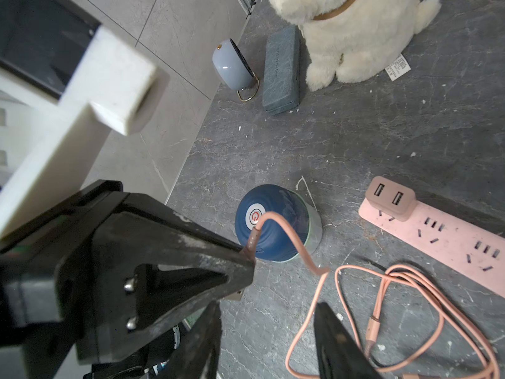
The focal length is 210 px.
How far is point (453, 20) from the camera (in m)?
0.285
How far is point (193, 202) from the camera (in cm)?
49.3
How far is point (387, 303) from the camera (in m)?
0.250
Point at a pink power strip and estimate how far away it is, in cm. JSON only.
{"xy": [436, 233], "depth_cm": 21.9}
